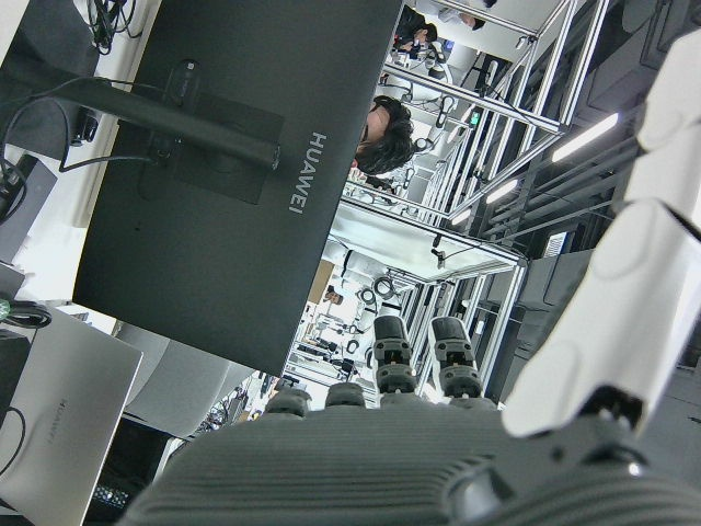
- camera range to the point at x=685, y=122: 4.4 in
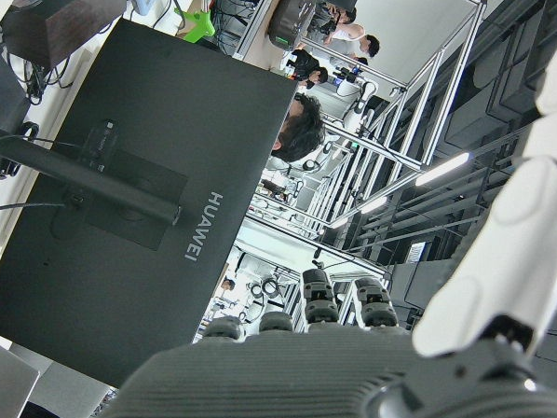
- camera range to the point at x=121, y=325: 24.9 in
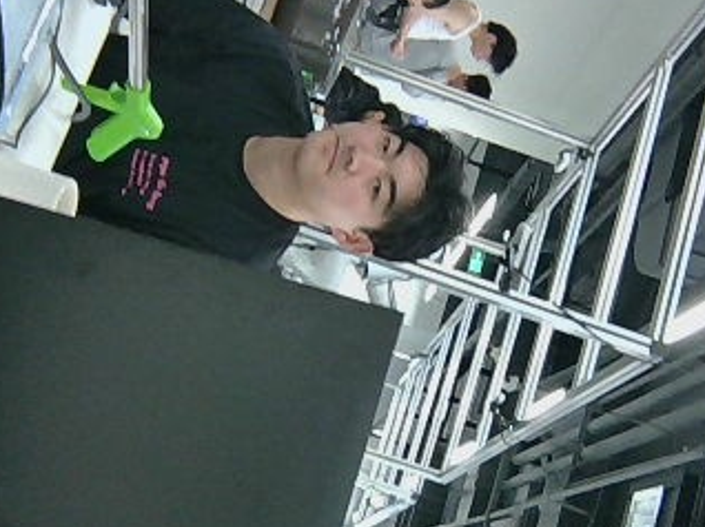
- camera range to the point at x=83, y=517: 24.9 in
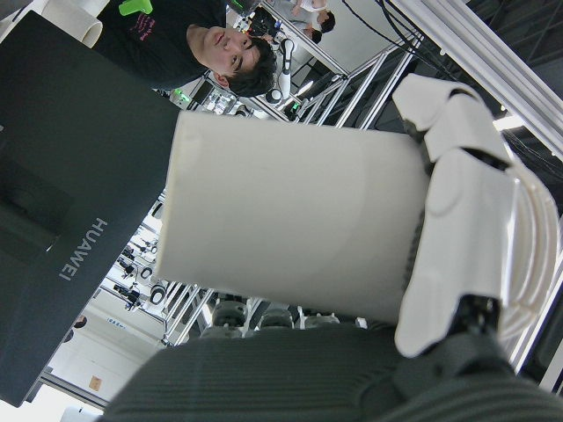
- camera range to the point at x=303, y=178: 4.4 in
